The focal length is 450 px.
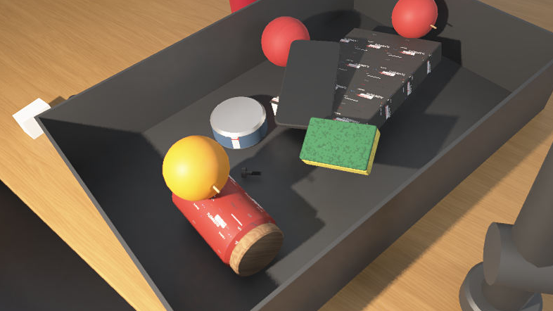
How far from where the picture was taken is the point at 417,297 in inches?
20.33

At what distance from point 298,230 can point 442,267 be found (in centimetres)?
17.9

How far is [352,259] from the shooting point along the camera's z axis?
49.6cm

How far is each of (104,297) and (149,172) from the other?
0.932 m

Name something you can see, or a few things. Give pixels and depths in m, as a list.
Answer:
- can (239,122): 0.669 m
- block (28,117): 0.718 m
- sponge (340,145): 0.550 m
- jar (234,228): 0.506 m

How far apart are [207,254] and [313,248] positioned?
0.135 metres

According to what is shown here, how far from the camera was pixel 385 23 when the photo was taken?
0.846 meters

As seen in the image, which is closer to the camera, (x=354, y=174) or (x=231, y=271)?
(x=231, y=271)

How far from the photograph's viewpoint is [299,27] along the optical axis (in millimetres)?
693

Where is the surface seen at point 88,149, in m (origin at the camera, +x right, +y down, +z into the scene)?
(-0.279, -0.009, 0.674)

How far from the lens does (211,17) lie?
925mm

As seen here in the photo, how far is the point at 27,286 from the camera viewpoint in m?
1.472

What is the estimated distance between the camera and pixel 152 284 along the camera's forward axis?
426 millimetres

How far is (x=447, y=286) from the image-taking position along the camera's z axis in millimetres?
521

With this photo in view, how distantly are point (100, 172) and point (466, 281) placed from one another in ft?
1.702

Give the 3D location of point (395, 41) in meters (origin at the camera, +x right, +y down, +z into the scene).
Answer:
(0.189, -0.182, 0.719)

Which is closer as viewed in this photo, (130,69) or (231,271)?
(231,271)
